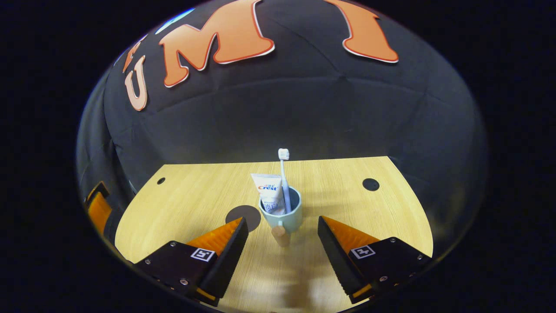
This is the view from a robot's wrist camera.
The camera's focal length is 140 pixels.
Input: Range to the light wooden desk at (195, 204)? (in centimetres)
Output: 37.2 cm
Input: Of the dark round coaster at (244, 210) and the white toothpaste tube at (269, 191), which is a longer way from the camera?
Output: the dark round coaster
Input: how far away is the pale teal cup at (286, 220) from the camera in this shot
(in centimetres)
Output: 22.2 cm
